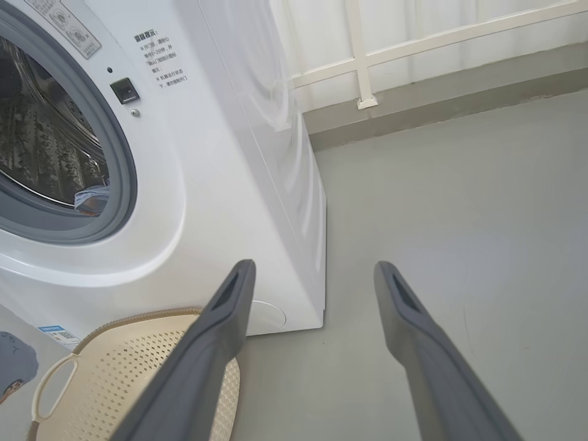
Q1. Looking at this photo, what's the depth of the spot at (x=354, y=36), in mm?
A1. approx. 866 mm

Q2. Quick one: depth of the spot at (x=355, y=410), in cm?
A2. approx. 39.3 cm

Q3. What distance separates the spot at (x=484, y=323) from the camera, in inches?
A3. approx. 16.6 in

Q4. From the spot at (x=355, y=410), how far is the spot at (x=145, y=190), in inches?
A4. approx. 15.4 in

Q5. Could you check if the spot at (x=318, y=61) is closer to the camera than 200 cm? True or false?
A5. true

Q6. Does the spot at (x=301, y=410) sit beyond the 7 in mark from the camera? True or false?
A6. true

